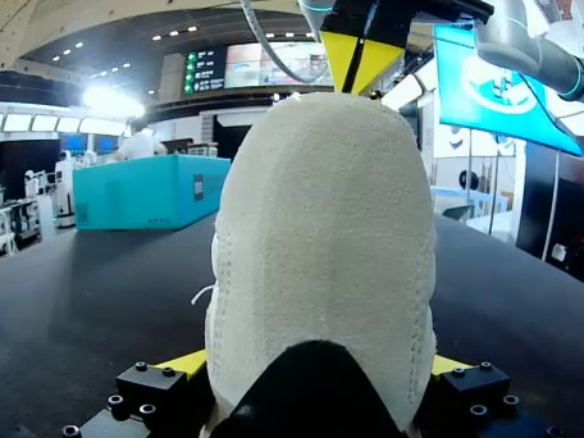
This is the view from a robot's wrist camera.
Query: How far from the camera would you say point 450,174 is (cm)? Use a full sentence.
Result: The depth of point 450,174 is 374.7 cm.
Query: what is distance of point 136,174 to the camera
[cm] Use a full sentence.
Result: The z-distance from the camera to point 136,174 is 45.6 cm.
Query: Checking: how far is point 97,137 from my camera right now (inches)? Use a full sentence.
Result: Along the camera's viewing axis, point 97,137 is 177.3 in out.
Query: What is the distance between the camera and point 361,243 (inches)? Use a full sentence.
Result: Looking through the camera, point 361,243 is about 2.8 in away.
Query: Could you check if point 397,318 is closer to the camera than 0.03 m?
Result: No
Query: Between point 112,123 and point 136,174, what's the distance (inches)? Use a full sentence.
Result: The distance from point 112,123 to point 136,174 is 241.2 in.
